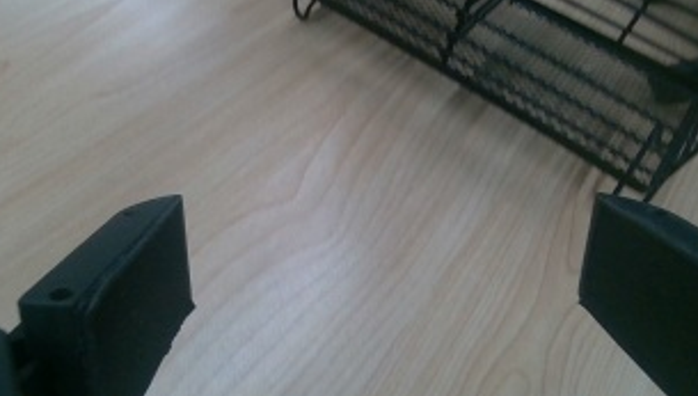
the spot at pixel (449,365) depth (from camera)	19.6cm
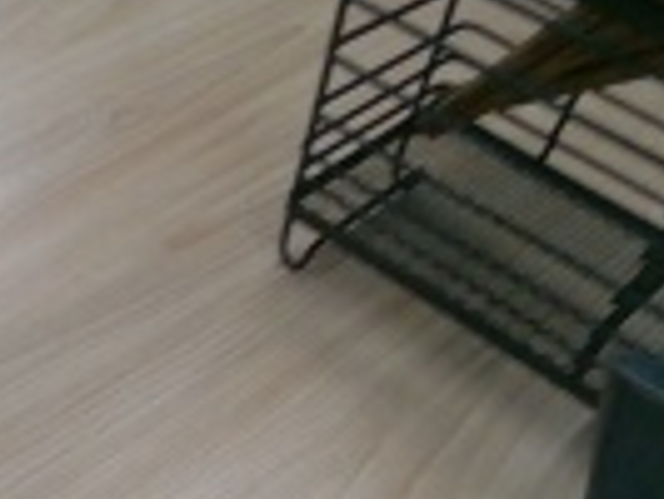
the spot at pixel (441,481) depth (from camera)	29.9cm
